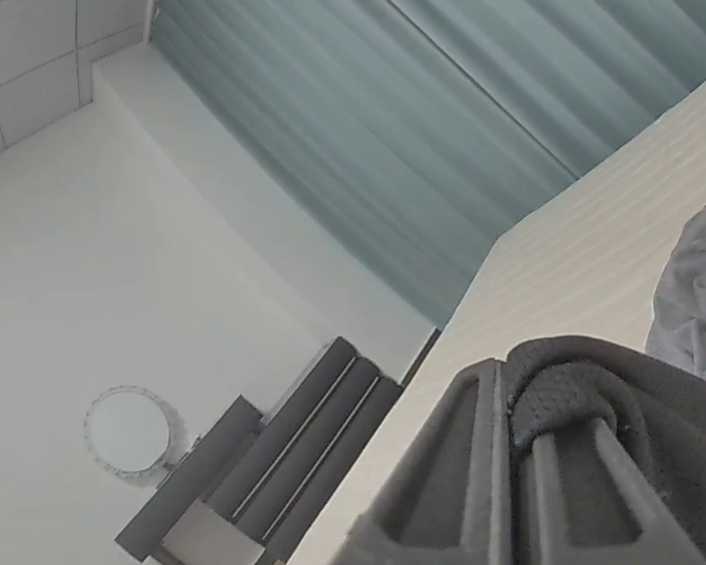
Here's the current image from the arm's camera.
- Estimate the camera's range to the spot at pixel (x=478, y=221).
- 2.261 metres, roughly.
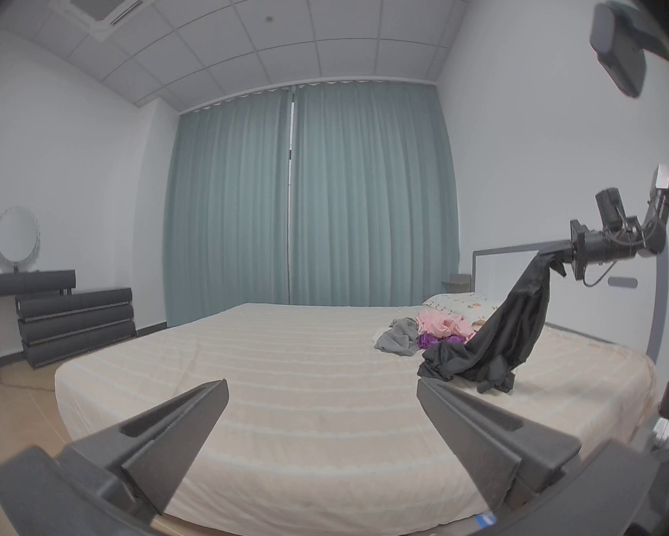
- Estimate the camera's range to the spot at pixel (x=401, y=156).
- 1.947 metres, roughly.
